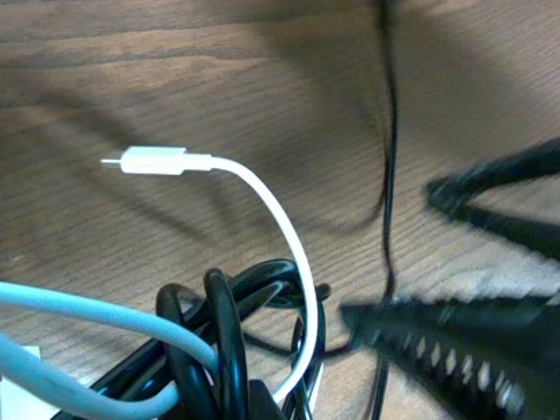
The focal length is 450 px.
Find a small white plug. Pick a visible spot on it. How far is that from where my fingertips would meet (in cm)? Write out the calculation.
Where the fingertips would meet: pixel (219, 405), depth ≈ 9.5 cm
Small white plug: pixel (170, 161), depth ≈ 22.5 cm
Ahead = object depth - fingertip depth = 22.5 - 9.5 = 13.0 cm
Right of the fingertips ≈ -2.6 cm
Down from the fingertips ≈ -7.7 cm
Distance = √(ahead² + right² + down²) = √(13.0² + (-2.6)² + (-7.7)²) = 15.3 cm
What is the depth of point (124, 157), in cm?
21.7
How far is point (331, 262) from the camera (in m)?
0.259
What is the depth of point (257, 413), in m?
0.076
